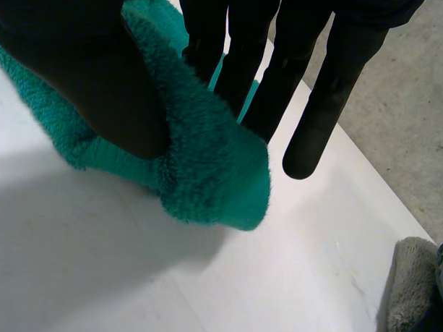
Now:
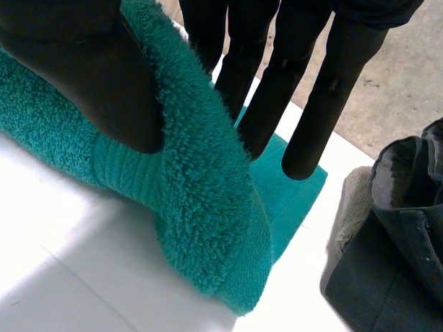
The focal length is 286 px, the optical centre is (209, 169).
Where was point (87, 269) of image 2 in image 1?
[193, 294]
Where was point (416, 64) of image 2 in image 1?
out of view
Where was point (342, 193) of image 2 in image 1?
[394, 261]
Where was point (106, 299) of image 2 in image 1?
[206, 328]
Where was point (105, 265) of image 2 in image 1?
[206, 293]
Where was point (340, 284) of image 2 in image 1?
out of view
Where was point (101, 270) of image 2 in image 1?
[203, 298]
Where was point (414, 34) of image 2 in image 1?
out of view
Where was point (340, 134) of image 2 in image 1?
[393, 189]
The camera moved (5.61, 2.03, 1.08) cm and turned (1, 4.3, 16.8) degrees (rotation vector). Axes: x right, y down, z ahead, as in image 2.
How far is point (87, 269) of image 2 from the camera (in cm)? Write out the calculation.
Match in image 1: (193, 294)
Lens distortion: small
Without the rotation = (193, 294) rotated by (-1, -4.3, -16.8) degrees = (209, 303)
Disparity in x = 209 - 87 = 122 px
Pixels from centre = 209 - 209 = 0 px
Depth = (focal length × move right - pixels from centre × move ahead) / disparity = (286 × 5.61 - 0 × 1.08) / 122 = (1604.46 - 0) / 122 = 1604.46 / 122 = 13.2 cm
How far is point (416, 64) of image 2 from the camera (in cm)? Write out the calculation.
Match in image 1: out of view, so can't triangulate
Estimated depth ≈ 48.3 cm
